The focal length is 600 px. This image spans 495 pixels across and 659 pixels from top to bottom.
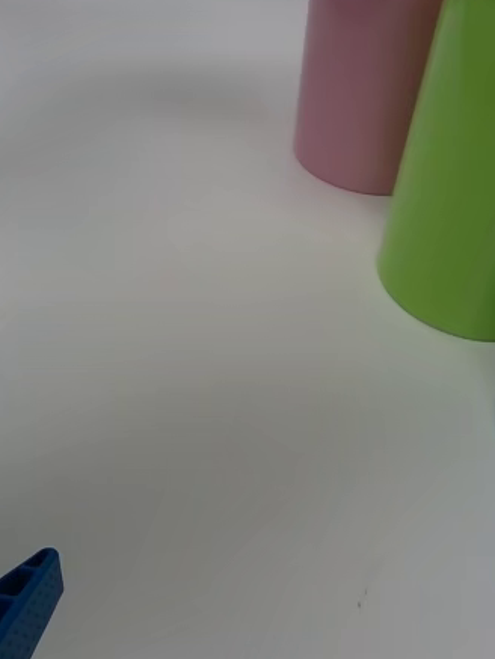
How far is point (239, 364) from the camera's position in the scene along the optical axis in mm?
399

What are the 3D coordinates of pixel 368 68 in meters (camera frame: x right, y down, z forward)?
(0.097, -0.206, 0.488)

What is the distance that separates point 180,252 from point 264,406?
6.52 inches

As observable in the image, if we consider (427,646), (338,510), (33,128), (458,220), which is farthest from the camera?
(33,128)

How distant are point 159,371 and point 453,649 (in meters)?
0.236

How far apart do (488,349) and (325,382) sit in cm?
13.5

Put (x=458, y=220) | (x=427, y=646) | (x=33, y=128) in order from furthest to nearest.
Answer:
(x=33, y=128) > (x=458, y=220) > (x=427, y=646)

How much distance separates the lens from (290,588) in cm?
29.2

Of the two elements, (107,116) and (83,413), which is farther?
(107,116)

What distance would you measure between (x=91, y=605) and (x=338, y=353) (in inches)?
8.95

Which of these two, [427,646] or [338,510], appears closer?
[427,646]

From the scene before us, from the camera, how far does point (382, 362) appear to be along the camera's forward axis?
1.351ft

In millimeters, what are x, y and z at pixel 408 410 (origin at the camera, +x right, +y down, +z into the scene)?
(105, 54, 382)

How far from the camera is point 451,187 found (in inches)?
15.00

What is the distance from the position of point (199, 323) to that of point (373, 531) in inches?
7.42

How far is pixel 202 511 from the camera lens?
320 mm

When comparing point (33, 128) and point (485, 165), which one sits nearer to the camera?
point (485, 165)

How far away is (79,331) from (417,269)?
0.794 ft

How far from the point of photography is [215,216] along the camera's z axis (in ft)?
1.717

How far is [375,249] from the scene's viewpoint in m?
0.508

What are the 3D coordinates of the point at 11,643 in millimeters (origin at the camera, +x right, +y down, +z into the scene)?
(-51, 68, 123)

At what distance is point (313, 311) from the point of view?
17.55 inches

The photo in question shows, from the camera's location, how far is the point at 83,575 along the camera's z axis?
29.1 centimetres
